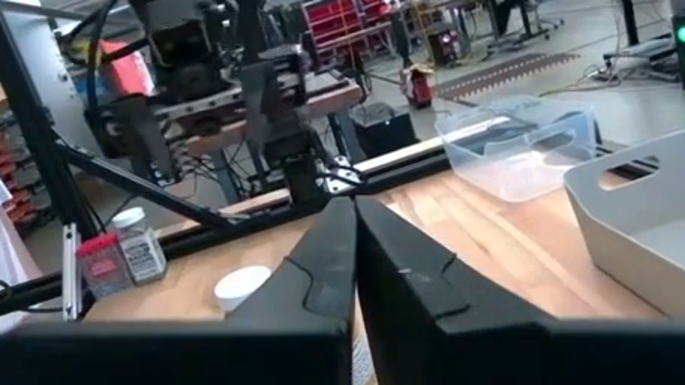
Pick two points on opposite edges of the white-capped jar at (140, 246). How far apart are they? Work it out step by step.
Physical size ≈ 11.0 cm
Endpoints: (126, 210), (153, 279)
Apparent size = √((153 − 126)² + (279 − 210)²) = 74 px
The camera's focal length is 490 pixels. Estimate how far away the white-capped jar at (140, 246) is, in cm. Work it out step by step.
Depth = focal length × physical size / apparent size = 490 × 11.0 / 74 = 72.8 cm
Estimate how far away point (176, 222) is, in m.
0.93
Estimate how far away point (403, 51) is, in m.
5.63
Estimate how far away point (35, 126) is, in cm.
73.3
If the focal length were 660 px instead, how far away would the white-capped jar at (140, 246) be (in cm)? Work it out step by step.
Depth = focal length × physical size / apparent size = 660 × 11.0 / 74 = 98.1 cm
